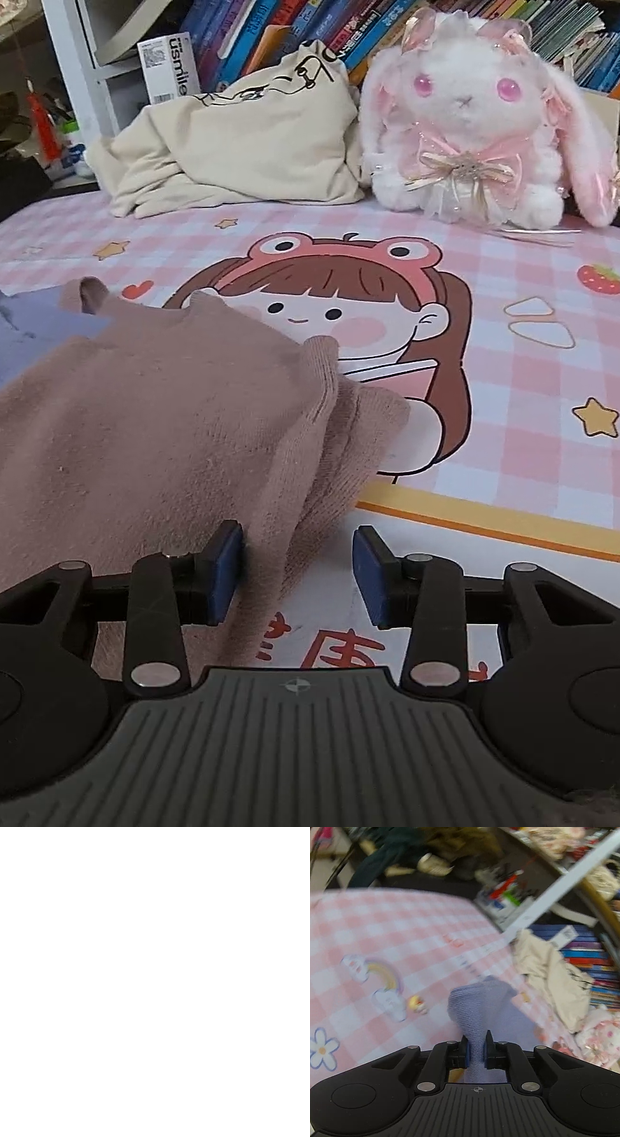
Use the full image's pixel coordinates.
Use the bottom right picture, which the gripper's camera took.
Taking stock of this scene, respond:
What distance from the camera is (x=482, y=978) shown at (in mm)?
354

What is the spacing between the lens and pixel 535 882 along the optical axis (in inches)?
25.26

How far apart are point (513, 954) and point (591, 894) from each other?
31.4 cm

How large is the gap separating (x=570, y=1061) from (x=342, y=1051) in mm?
184

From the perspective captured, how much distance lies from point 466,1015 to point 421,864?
0.457 m

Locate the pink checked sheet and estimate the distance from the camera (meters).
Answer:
[383, 927], 0.272 meters

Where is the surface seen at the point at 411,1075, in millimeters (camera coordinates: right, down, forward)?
(-26, 43, 73)

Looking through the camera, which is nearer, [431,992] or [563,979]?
[431,992]

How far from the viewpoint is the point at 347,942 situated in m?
0.209

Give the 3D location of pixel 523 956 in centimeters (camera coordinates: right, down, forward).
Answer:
(16.3, -7.0, 47.2)

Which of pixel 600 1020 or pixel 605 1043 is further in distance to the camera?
pixel 600 1020

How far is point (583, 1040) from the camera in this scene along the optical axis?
42.6cm

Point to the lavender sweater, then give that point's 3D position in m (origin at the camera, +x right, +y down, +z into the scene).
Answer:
[471,1008], at (0.005, 0.020, 0.133)

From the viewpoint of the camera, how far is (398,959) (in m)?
0.252

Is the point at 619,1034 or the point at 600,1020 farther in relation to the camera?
the point at 600,1020

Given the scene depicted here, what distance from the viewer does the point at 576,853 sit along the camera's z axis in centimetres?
35.1

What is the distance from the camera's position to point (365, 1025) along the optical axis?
164 millimetres

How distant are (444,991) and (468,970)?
0.093 meters

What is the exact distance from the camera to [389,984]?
0.707ft
